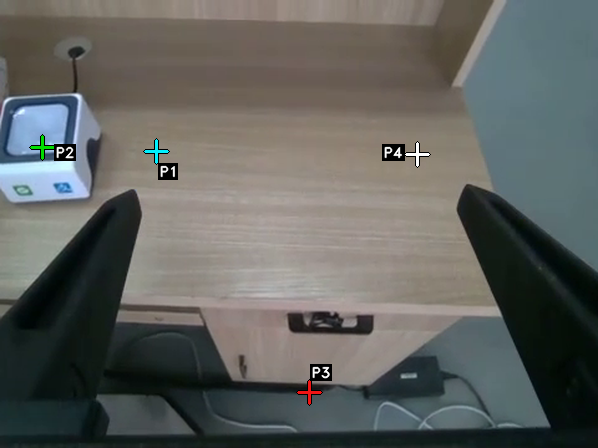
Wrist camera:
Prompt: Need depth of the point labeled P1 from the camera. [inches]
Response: 19.9in

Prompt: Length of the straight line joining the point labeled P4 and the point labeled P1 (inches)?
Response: 13.3in

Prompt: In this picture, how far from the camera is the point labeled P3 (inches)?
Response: 41.5in

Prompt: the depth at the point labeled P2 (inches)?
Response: 16.9in

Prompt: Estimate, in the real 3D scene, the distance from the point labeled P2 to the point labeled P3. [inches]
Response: 34.3in

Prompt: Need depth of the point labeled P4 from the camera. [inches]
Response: 21.3in

